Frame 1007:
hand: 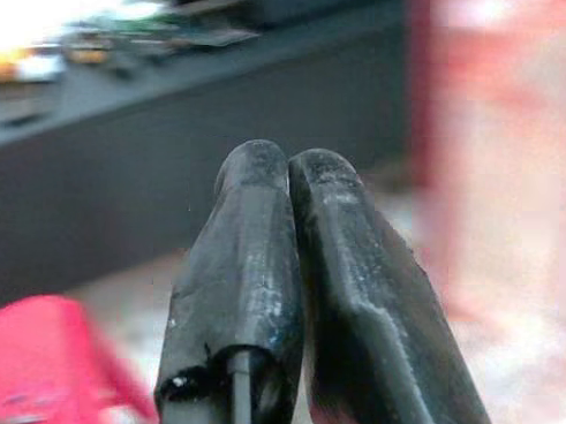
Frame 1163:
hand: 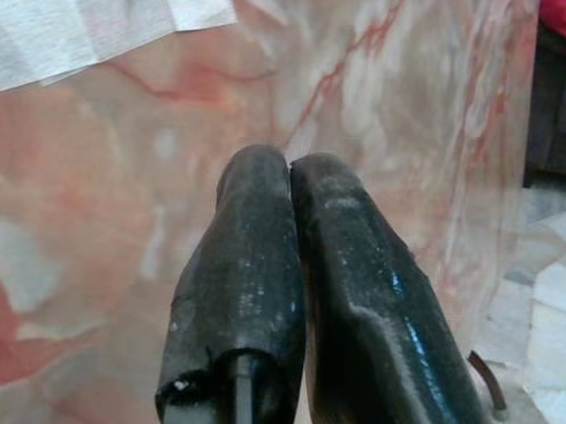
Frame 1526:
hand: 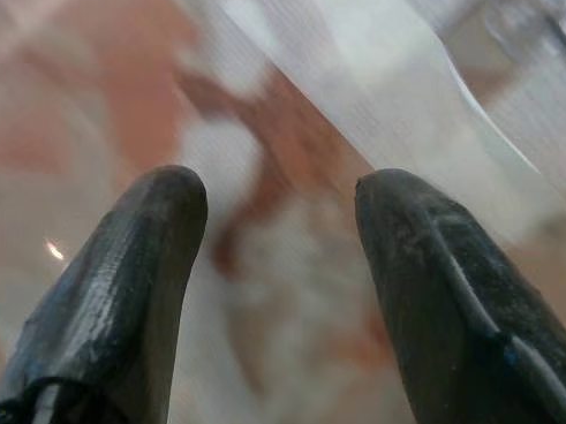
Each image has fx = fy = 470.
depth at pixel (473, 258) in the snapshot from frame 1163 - 623 mm.
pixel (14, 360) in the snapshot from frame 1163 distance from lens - 148 mm.
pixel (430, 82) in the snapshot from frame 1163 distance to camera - 383 mm.
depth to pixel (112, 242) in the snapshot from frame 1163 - 167 mm.
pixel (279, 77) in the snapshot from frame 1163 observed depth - 225 mm.
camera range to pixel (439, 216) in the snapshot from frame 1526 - 71 mm.
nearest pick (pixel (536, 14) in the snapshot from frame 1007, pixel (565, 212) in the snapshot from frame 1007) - Pixel (536, 14) in the snapshot from frame 1007.
